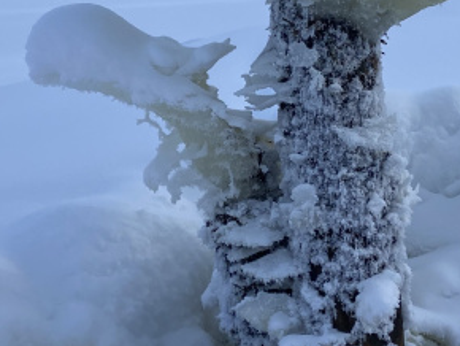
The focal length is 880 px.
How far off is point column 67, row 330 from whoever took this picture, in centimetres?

152.3

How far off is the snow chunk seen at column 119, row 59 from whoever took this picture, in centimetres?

144.6

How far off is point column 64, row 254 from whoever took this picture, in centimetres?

163.4

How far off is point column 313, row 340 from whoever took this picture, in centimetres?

135.9

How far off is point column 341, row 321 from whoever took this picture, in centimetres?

137.8

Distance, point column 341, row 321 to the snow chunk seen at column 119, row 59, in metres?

0.548

